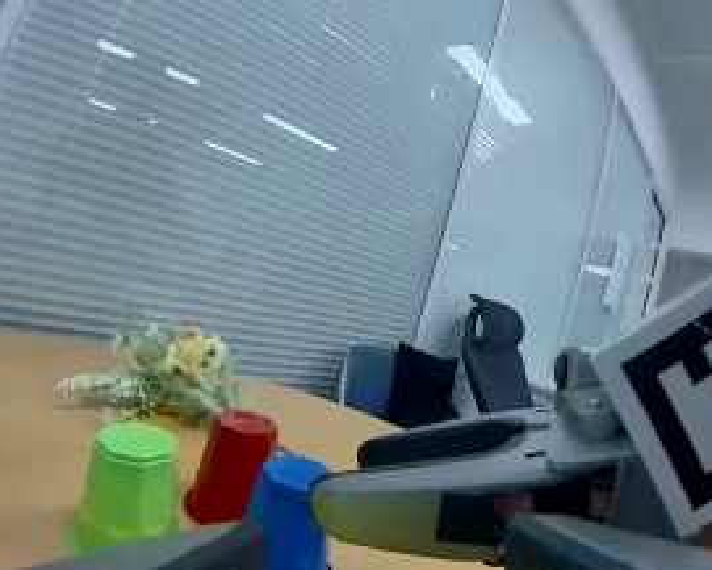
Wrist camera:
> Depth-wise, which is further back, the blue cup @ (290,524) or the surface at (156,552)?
blue cup @ (290,524)
